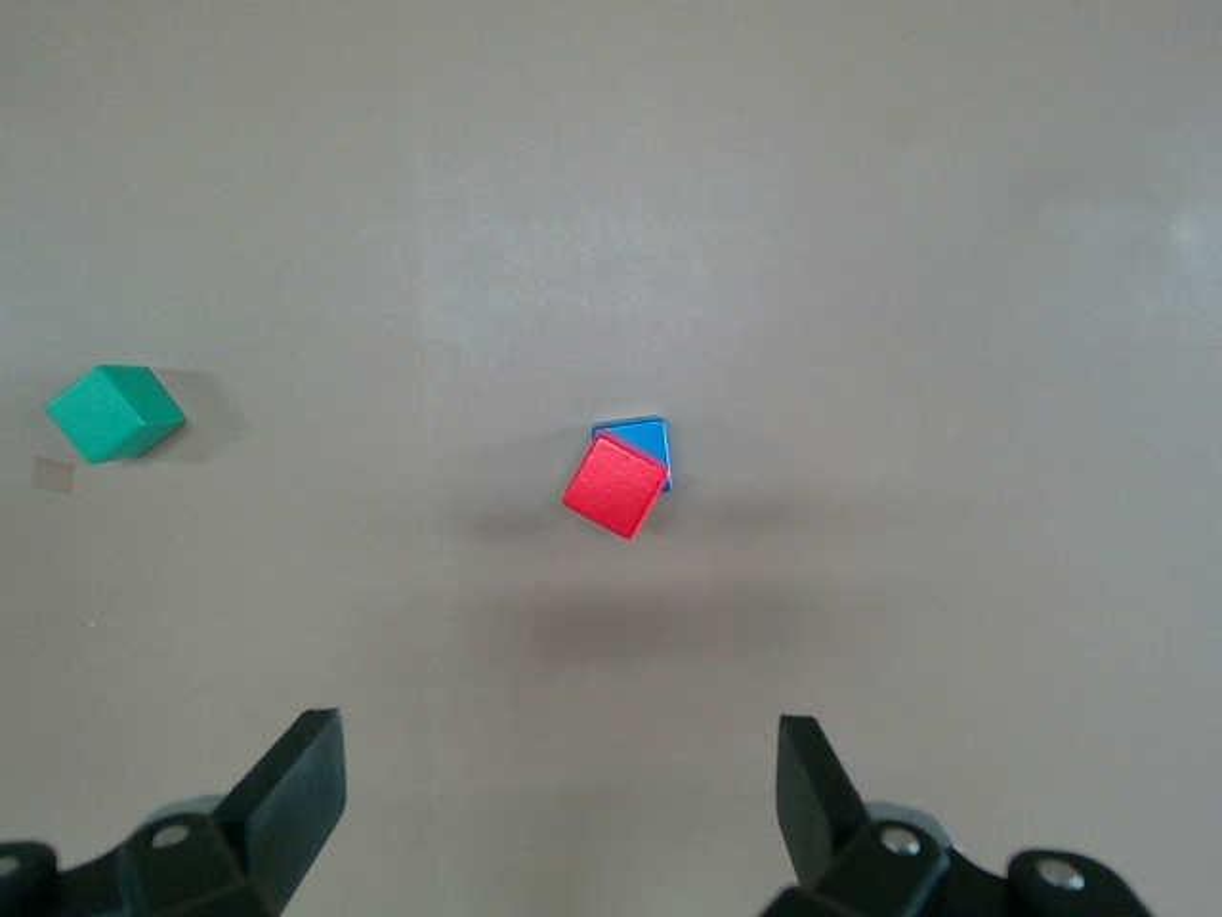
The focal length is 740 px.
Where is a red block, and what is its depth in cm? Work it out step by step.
Location: (617, 486)
Edge pixels: (596, 523), (637, 449)
Size in pixels = √((637 - 596)² + (523 - 449)²) = 85 px
Physical size ≈ 5.1 cm
Depth = focal length · physical size / size in pixels = 740 · 5.1 / 85 = 44.4 cm
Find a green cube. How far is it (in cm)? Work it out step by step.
Location: (117, 411)
Edge pixels: (74, 444), (158, 380)
Size in pixels = √((158 - 74)² + (444 - 380)²) = 106 px
Physical size ≈ 6.8 cm
Depth = focal length · physical size / size in pixels = 740 · 6.8 / 106 = 47.5 cm
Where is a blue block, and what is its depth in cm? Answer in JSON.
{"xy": [646, 434], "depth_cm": 49.5}
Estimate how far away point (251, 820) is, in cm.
11.2
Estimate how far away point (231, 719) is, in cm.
56.9
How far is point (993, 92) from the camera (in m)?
0.516
